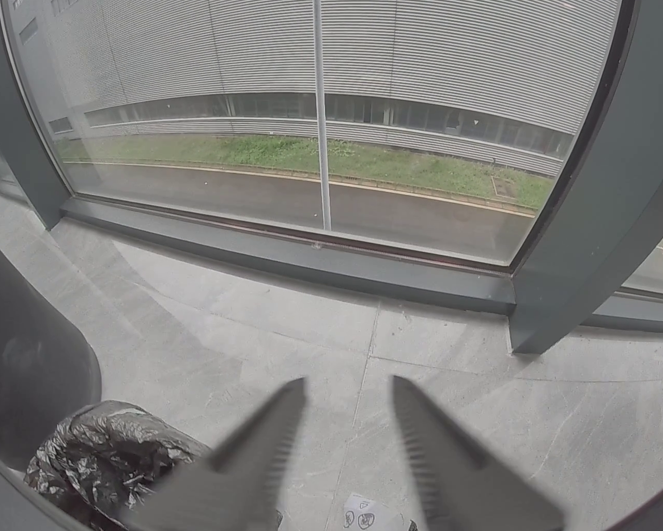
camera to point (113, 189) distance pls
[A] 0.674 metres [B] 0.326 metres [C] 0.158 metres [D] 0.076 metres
[A]
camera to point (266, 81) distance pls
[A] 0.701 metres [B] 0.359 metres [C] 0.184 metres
[B]
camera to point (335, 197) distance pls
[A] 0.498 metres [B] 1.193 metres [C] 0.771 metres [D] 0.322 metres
[A]
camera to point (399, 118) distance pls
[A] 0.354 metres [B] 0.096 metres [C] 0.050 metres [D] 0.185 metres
[A]
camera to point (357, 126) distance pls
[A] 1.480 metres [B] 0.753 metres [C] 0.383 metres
[C]
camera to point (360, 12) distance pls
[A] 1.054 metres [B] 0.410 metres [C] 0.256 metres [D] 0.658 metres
[C]
